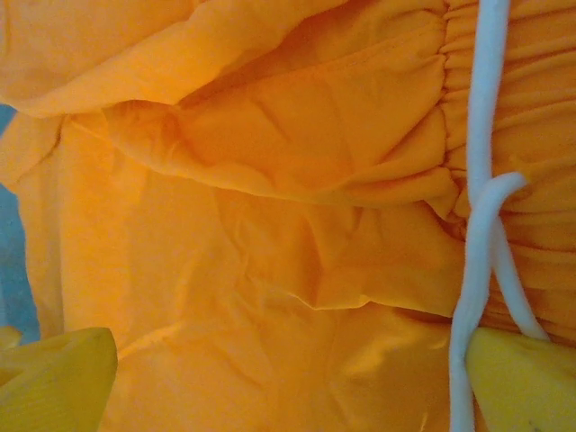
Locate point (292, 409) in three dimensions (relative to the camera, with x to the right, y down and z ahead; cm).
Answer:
(0.0, 7.9, 14.1)

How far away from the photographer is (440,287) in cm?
10.1

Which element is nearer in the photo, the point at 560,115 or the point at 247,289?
the point at 560,115

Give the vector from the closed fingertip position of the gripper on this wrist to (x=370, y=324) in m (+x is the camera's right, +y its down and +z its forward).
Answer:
(0.026, 0.002, 0.023)

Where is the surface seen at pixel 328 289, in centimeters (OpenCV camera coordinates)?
(1.3, 2.6, 11.9)

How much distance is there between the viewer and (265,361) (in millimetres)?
145

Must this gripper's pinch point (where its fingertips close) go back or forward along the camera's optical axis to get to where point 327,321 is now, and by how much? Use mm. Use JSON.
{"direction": "forward", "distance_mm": 35}

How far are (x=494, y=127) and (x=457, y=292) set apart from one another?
4.6cm

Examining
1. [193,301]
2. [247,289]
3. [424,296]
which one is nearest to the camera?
[424,296]

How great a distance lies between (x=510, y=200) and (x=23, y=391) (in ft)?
0.37

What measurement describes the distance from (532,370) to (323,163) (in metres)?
0.08

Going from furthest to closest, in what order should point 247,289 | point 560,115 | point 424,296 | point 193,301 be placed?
point 193,301 → point 247,289 → point 424,296 → point 560,115

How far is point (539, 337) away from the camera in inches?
3.36

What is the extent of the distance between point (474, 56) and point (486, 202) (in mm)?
36

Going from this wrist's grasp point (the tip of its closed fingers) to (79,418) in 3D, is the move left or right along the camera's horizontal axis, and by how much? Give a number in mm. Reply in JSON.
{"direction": "left", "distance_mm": 48}

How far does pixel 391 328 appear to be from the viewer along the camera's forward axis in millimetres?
111

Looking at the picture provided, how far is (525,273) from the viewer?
8.9 centimetres

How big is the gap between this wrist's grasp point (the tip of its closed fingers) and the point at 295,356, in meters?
0.05

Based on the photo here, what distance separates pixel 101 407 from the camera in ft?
0.28

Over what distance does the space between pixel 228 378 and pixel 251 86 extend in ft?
0.41

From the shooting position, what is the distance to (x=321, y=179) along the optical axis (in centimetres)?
11.6

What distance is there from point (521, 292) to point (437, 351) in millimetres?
31

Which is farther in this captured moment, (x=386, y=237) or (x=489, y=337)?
(x=386, y=237)

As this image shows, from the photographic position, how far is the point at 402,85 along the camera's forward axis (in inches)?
4.07

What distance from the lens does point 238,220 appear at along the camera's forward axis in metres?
0.15

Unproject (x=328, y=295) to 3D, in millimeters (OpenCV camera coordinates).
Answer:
(12, 28, 118)

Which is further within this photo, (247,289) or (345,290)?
(247,289)
